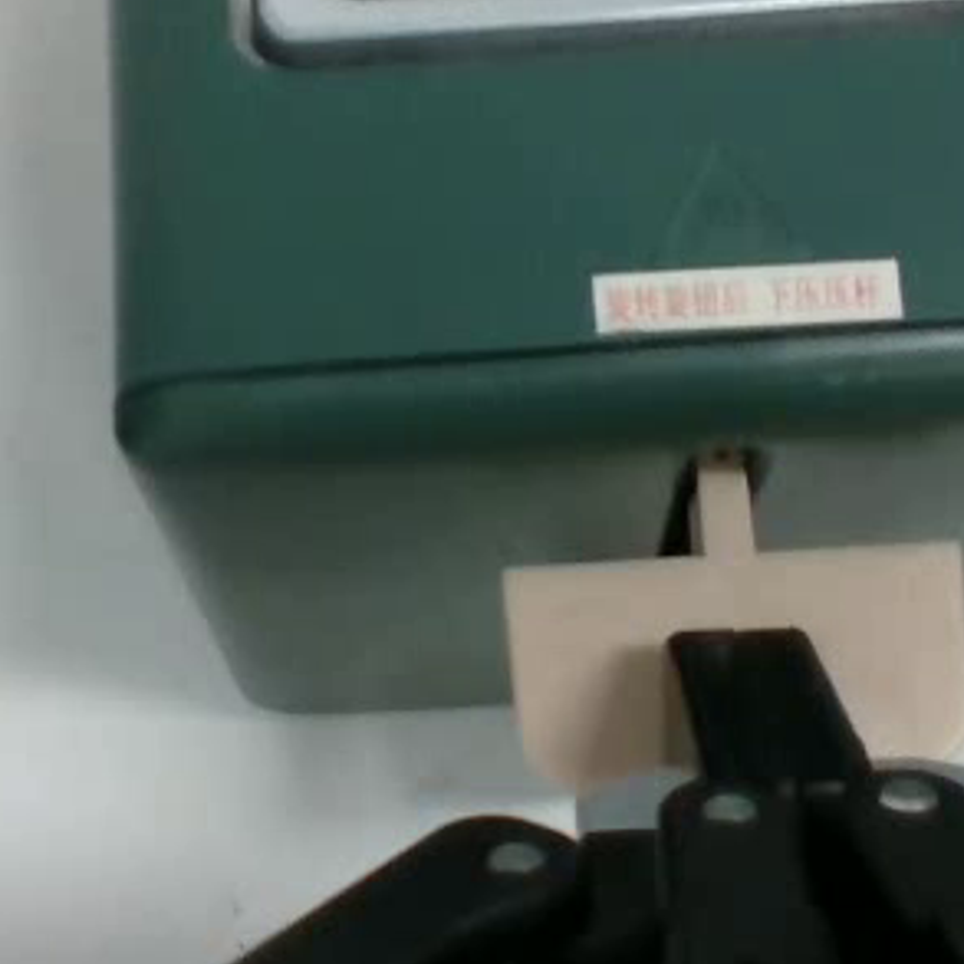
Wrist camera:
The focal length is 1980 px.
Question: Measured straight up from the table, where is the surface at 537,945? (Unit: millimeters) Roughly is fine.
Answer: 198 mm

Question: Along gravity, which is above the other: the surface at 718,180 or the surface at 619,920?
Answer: the surface at 619,920

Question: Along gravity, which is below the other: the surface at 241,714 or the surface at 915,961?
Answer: the surface at 241,714

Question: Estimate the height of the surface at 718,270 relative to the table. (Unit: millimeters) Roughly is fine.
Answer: 159 mm

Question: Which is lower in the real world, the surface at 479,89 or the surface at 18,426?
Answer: the surface at 18,426

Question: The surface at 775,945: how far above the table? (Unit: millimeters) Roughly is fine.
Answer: 212 mm

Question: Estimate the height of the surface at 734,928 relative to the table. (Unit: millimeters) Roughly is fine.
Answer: 210 mm

